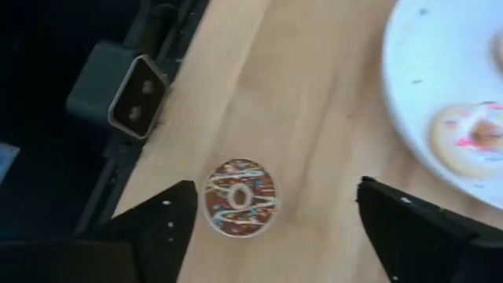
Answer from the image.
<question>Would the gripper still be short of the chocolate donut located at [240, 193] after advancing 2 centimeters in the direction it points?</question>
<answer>Yes</answer>
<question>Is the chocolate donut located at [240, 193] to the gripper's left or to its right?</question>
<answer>My answer: left.</answer>
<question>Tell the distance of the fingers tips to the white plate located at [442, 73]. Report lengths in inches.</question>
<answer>About 6.5 inches.</answer>
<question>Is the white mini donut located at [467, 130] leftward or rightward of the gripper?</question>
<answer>That's right.</answer>
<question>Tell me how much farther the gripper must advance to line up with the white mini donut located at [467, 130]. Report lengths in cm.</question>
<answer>6.1 centimeters more.</answer>
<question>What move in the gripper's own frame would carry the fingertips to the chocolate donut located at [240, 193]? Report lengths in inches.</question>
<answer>It's 0.7 inches left, 1.1 inches down and 1.6 inches forward in the gripper's frame.</answer>
